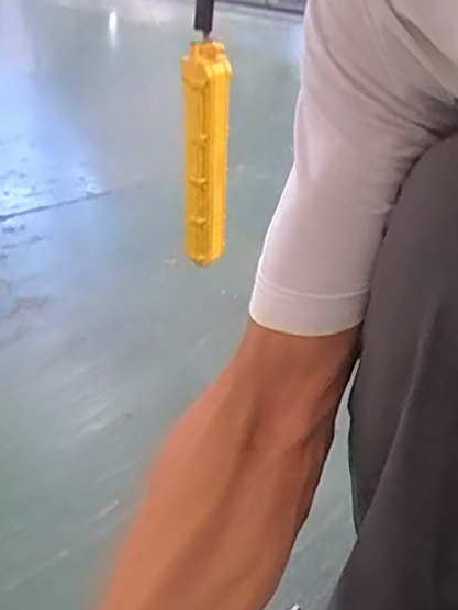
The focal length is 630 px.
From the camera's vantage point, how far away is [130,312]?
1195 millimetres

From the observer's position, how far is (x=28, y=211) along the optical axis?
1681 mm

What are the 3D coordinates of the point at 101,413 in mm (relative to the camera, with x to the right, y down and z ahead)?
(-186, 158, 930)

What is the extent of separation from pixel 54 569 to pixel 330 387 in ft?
1.615

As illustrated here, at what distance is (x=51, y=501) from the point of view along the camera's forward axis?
0.771 meters

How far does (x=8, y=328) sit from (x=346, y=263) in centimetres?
93.9

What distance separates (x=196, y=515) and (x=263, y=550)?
4.4 centimetres

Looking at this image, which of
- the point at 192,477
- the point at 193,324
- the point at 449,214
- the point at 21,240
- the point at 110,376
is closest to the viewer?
the point at 449,214

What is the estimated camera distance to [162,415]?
3.081 ft

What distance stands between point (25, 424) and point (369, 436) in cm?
66.3

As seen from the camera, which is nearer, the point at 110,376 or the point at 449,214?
the point at 449,214

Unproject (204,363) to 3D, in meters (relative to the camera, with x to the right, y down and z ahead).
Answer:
(-0.039, 0.097, 1.041)

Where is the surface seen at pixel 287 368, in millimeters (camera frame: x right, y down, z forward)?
(31, 33, 333)

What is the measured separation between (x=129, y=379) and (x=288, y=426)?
27.61 inches

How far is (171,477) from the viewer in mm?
343

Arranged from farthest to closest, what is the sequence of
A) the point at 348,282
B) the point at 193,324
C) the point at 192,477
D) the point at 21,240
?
the point at 21,240, the point at 193,324, the point at 192,477, the point at 348,282

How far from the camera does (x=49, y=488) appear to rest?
0.789 meters

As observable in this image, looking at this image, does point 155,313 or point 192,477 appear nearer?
point 192,477

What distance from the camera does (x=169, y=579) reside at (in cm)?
32.1

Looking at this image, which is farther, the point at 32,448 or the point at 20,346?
the point at 20,346

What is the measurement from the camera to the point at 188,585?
1.064 feet

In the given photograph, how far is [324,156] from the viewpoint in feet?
0.980

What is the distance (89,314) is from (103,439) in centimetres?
37.3
